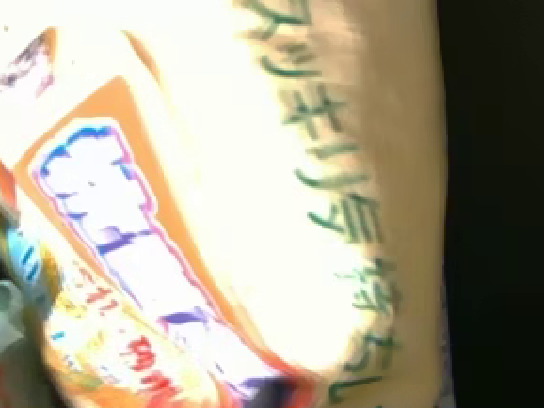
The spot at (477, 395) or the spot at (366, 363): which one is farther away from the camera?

the spot at (477, 395)

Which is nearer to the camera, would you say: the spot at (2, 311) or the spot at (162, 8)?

the spot at (162, 8)

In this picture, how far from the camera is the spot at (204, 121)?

~0.088 m

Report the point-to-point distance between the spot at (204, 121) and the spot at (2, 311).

~0.075 m

